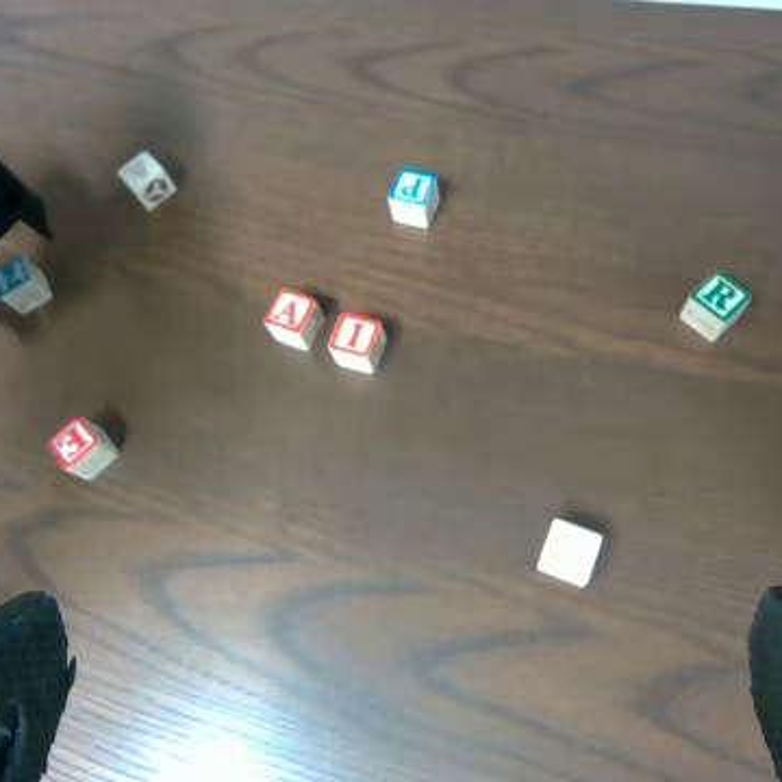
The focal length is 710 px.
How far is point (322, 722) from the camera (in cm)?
43.3
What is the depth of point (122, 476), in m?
0.515
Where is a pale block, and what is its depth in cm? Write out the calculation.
Position in the image: (296, 318)
Edge pixels: (269, 306), (318, 330)
Size in the image = √((318 − 269)² + (330 − 306)²) = 55 px
True size ≈ 3.9 cm
Depth = focal length × true size / size in the image = 710 × 3.9 / 55 = 50.3 cm
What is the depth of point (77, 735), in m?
0.452
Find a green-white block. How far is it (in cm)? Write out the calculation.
Position in the image: (720, 300)
Edge pixels: (693, 327), (737, 283)
Size in the image = √((737 − 693)² + (327 − 283)²) = 62 px
True size ≈ 4.0 cm
Depth = focal length × true size / size in the image = 710 × 4.0 / 62 = 45.8 cm
